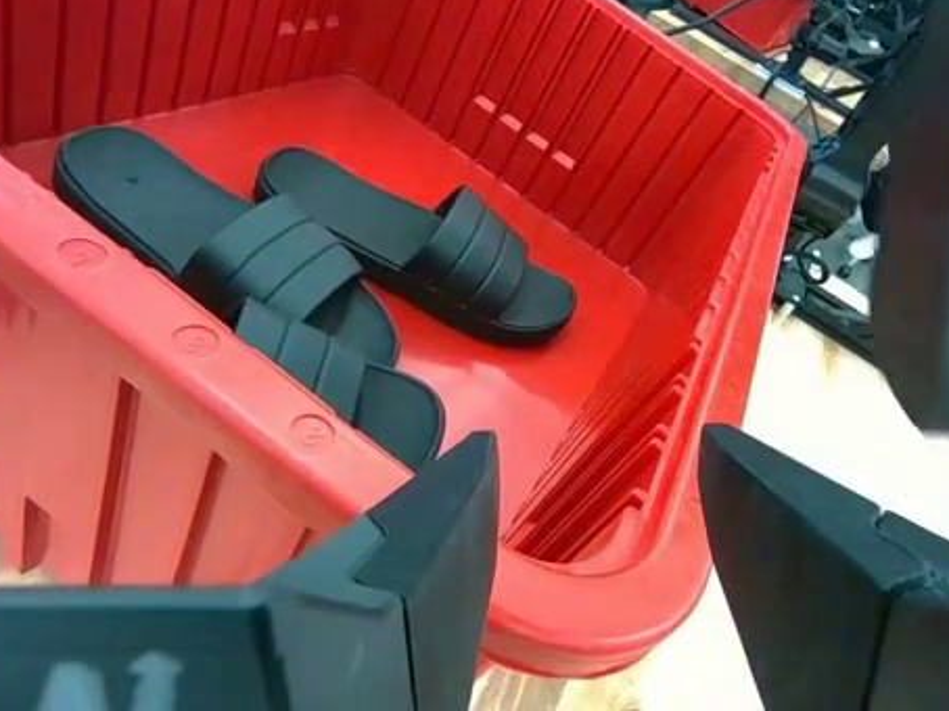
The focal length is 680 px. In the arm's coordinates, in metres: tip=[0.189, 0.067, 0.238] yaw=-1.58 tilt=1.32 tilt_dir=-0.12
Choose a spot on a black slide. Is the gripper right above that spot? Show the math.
Black slide: pixel (444, 254)
Where the gripper would land: (510, 597)
Offset right in the image ~ -0.016 m
Offset up in the image ~ 0.356 m
Image right, in the arm's axes = (cos(yaw), sin(yaw)) = (cos(-1.58), sin(-1.58)) = (-0.009, -1.000)
Image up, in the arm's axes = (-sin(yaw), cos(yaw)) = (1.000, -0.009)
Move = offset right * image right + offset up * image up = -0.016 * (-0.009, -1.000) + 0.356 * (1.000, -0.009) = (0.356, 0.013) m
Goal = tip + move = (0.189, 0.067) + (0.356, 0.013) = (0.545, 0.080) m
Distance to move = sqrt(0.356**2 + 0.013**2) = 0.356 m
Lined up (within 0.02 m)? 0.356 >= 0.02, so no
